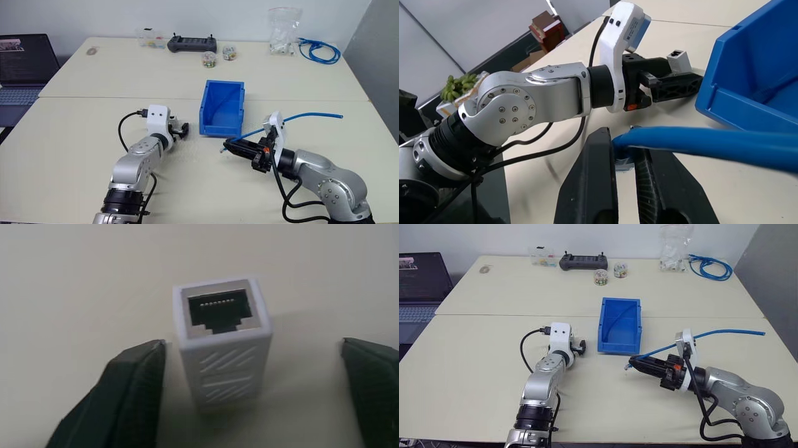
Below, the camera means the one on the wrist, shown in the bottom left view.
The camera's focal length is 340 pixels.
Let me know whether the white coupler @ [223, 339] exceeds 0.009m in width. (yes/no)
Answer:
yes
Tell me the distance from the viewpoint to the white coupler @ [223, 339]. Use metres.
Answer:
0.075
